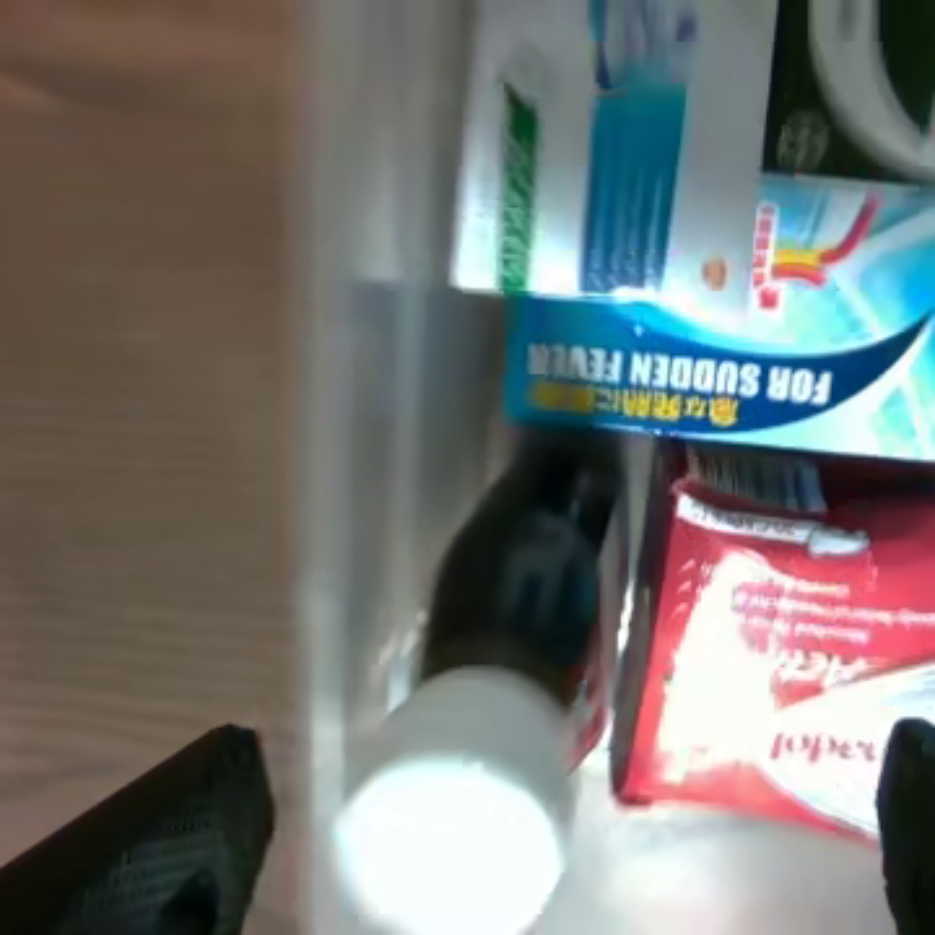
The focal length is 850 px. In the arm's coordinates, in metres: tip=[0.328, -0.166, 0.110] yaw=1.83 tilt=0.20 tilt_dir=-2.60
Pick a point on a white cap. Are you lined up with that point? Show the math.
White cap: pixel (450, 853)
Going straight down, the gripper lands at: (576, 480)
Gap right in the picture ≈ -0.012 m
Gap up in the picture ≈ -0.015 m
Picture right, in the arm's axes = (cos(yaw), sin(yaw)) = (cos(1.83), sin(1.83)) = (-0.256, 0.967)
Picture up, in the arm's axes = (-sin(yaw), cos(yaw)) = (-0.967, -0.256)
Move = gap right * picture right + gap up * picture up = -0.012 * (-0.256, 0.967) + (-0.015) * (-0.967, -0.256) = (0.018, -0.008) m
New position = tip + move = (0.328, -0.166) + (0.018, -0.008) = (0.346, -0.174) m
Distance to move = sqrt(0.018^2 + (-0.008)^2) = 0.01970 m
Lined up (within 0.02 m)? 0.01970 < 0.02, so yes
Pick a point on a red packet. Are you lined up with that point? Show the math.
Red packet: pixel (814, 601)
Going straight down, the gripper lands at: (576, 480)
Gap right in the picture ≈ 0.050 m
Gap up in the picture ≈ -0.011 m
Picture right, in the arm's axes = (cos(yaw), sin(yaw)) = (cos(1.83), sin(1.83)) = (-0.256, 0.967)
Picture up, in the arm's axes = (-sin(yaw), cos(yaw)) = (-0.967, -0.256)
Move = gap right * picture right + gap up * picture up = 0.050 * (-0.256, 0.967) + (-0.011) * (-0.967, -0.256) = (-0.002, 0.051) m
New position = tip + move = (0.328, -0.166) + (-0.002, 0.051) = (0.326, -0.115) m
Distance to move = sqrt((-0.002)^2 + 0.051^2) = 0.051 m
Lined up (within 0.02 m)? 0.051 >= 0.02, so no
